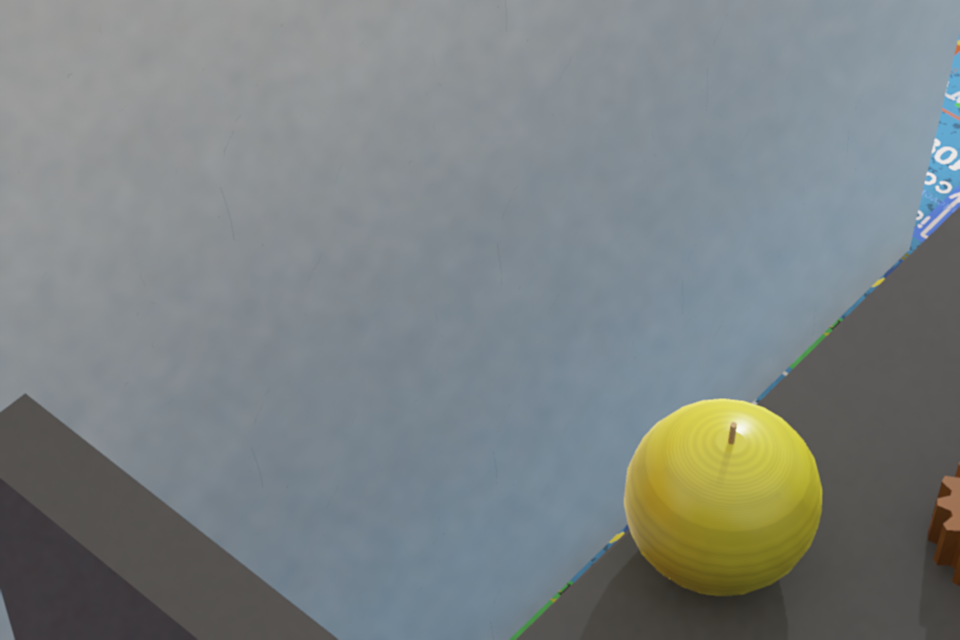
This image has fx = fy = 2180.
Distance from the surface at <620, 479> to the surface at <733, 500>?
Roughly 104.5 centimeters

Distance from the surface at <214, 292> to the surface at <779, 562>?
Roughly 48.0 centimeters

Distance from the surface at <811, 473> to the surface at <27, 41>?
Roughly 40.2 centimeters

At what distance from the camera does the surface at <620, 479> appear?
Roughly 182.4 centimeters

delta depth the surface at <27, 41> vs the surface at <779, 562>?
Roughly 16.9 centimeters

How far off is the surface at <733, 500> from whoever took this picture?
Roughly 78.2 centimeters

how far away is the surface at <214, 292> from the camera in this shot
Roughly 118.7 centimeters

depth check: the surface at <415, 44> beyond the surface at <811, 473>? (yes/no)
Yes

